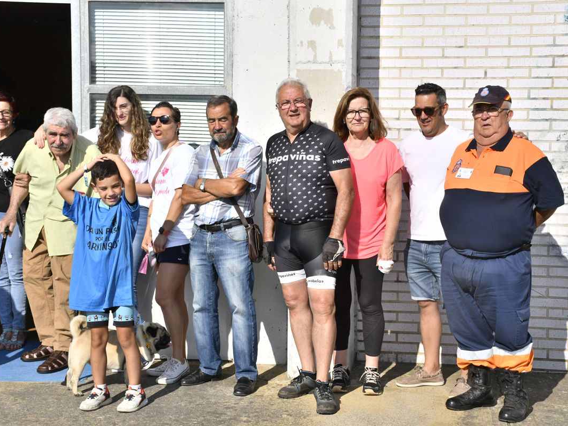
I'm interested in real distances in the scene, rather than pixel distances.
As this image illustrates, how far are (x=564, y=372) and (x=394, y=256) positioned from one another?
61.8 inches

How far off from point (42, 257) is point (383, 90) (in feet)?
9.96

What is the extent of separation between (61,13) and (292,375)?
6484 mm

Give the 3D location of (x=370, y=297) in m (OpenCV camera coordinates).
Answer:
(0.59, 0.58, 4.62)

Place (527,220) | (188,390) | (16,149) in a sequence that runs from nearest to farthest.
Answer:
(527,220) → (188,390) → (16,149)

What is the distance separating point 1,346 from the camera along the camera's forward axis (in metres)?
5.72

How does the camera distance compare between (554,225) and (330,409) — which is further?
(554,225)

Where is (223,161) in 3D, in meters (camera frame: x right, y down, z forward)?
(-0.42, -0.36, 4.70)

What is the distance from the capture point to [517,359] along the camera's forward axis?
415 centimetres

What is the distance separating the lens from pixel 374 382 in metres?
4.63

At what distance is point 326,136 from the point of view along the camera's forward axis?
4.38 m

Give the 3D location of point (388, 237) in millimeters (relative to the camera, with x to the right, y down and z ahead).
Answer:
(689, 164, 4474)

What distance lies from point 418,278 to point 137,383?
2.03 meters

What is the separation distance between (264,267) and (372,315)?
1035 millimetres

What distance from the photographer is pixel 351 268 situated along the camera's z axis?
4709 mm

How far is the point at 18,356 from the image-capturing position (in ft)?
18.3

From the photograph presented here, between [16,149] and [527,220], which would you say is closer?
[527,220]

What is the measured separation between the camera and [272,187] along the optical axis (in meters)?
4.54

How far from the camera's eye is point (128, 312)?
4.39 m

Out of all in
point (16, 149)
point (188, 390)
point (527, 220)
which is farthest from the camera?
point (16, 149)

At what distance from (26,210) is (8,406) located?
183cm

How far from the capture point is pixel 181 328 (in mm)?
4984

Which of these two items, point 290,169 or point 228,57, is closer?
point 290,169
